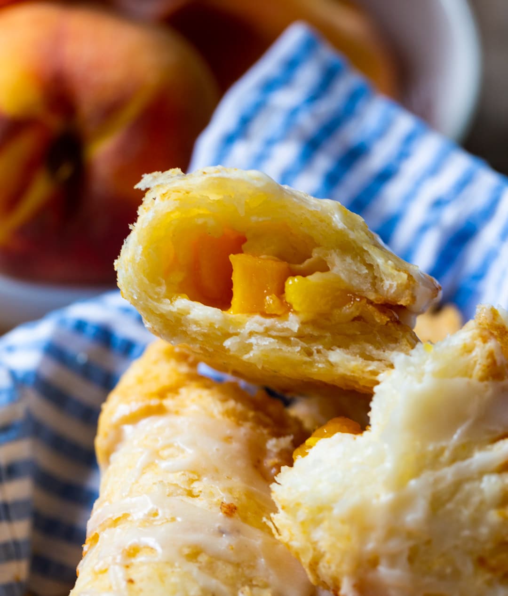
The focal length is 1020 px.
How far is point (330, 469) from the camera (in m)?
0.173
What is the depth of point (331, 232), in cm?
18.5
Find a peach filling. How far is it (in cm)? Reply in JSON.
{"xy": [256, 281], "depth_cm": 18.8}
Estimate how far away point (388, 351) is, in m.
0.184
